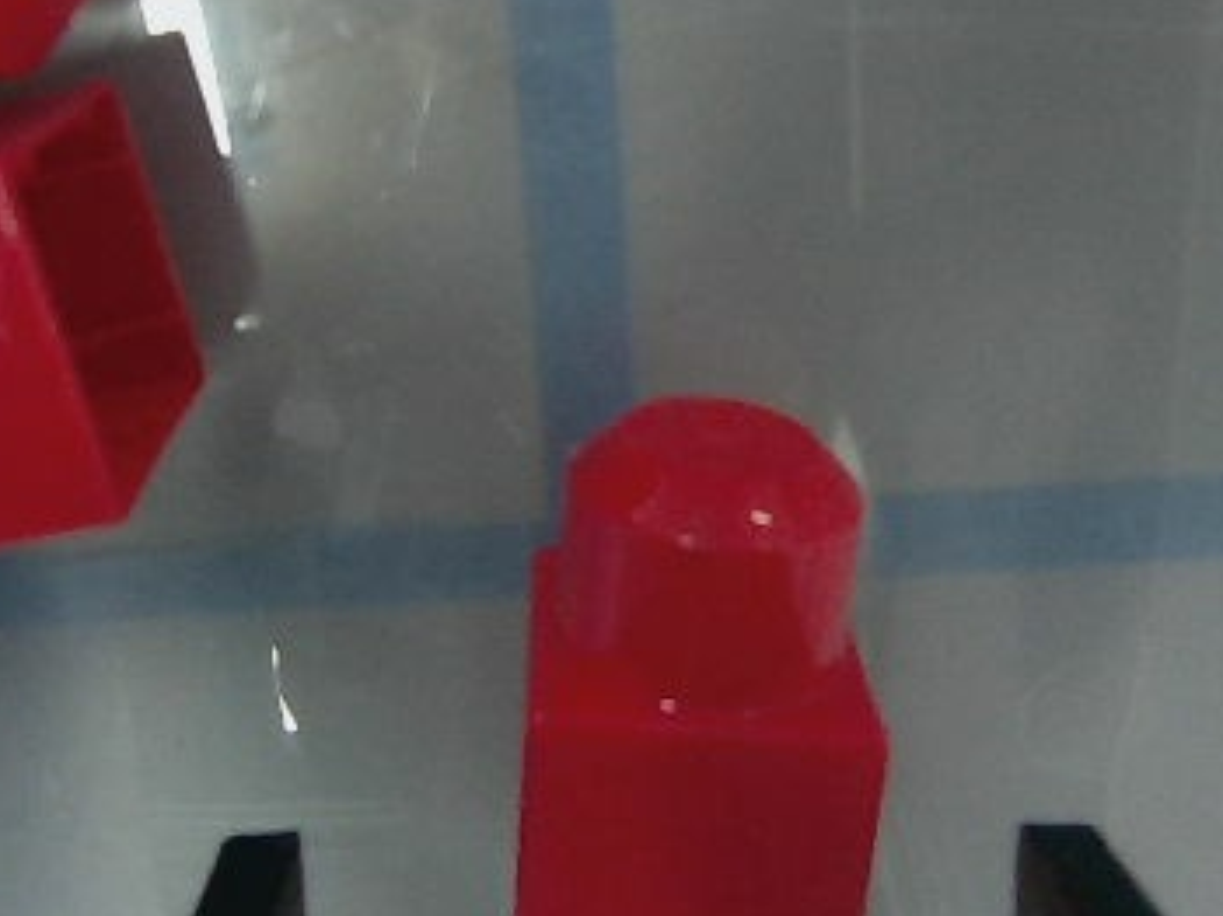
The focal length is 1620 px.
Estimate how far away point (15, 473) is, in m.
0.128
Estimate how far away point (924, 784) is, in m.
0.183
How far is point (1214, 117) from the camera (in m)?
0.158
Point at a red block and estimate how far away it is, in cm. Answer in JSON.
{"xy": [704, 770], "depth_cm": 13.6}
